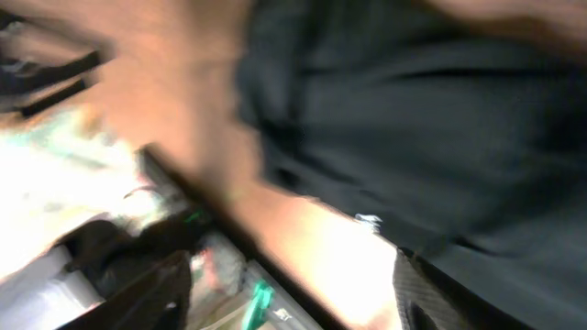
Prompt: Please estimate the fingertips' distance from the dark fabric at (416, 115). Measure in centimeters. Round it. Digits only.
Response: 12

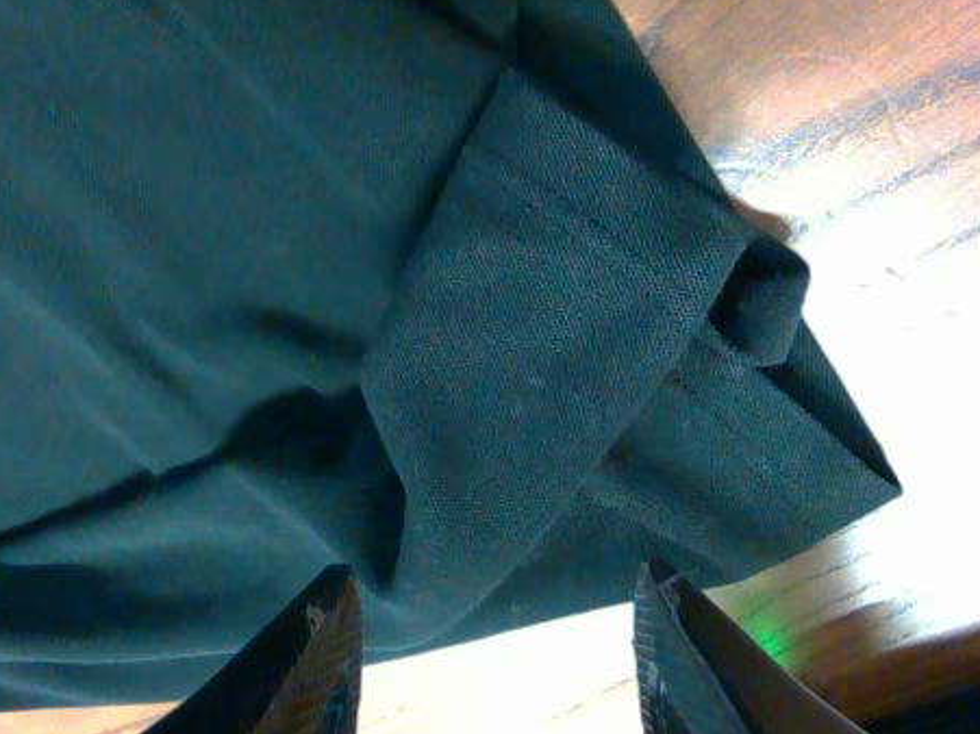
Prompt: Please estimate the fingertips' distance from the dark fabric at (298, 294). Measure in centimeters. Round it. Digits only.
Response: 12

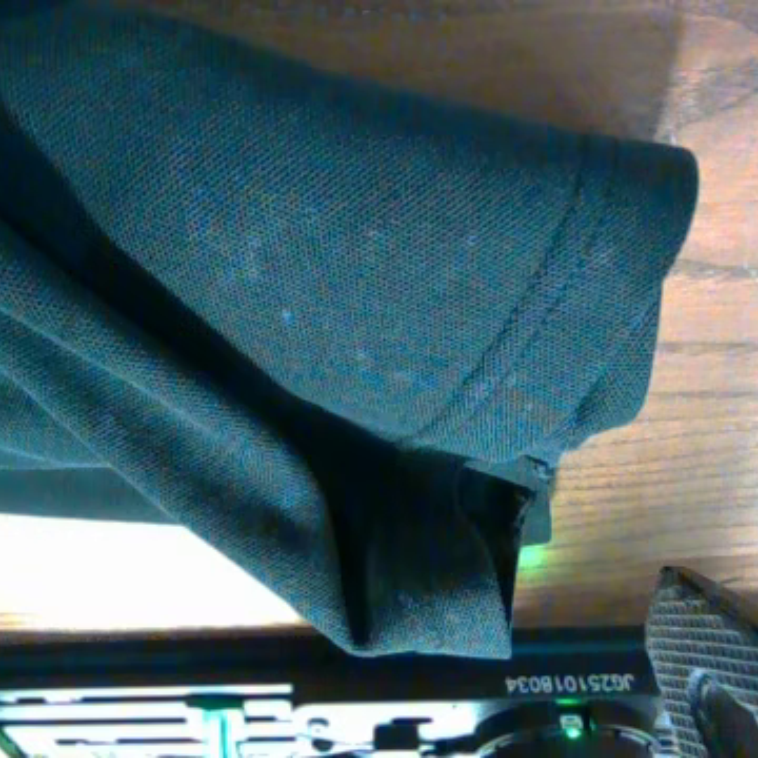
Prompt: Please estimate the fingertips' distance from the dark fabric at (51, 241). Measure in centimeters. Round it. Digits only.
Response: 8

